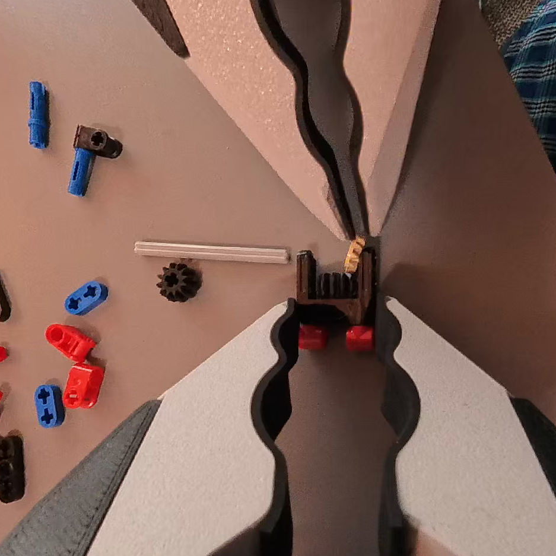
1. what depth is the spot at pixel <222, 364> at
The camera is 10.4 cm from the spot at pixel <222, 364>.
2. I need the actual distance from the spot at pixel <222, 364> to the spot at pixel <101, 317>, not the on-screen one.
9.3 cm or so.
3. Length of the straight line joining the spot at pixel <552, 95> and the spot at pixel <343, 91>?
About 15.2 cm.
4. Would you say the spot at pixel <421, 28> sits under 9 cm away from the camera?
no
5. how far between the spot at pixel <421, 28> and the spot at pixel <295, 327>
roughly 7.7 cm
